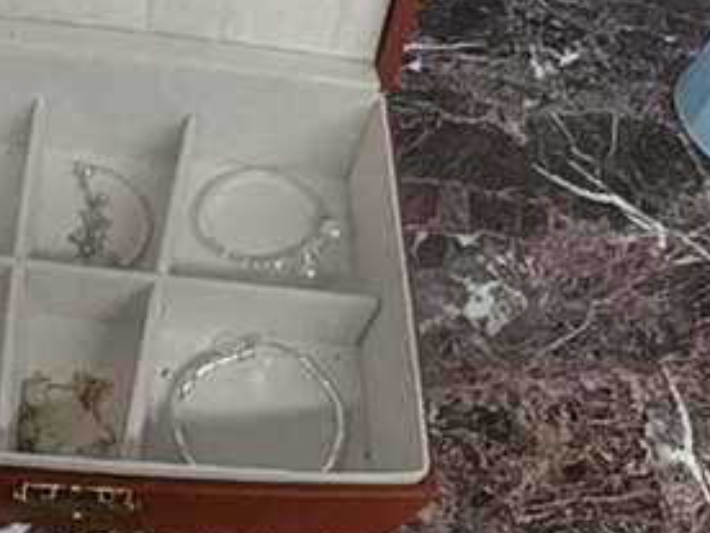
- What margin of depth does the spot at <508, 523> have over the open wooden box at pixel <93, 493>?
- About 8.9 centimetres
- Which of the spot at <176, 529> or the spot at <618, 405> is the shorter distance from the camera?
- The spot at <176, 529>
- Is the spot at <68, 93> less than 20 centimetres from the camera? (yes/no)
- No
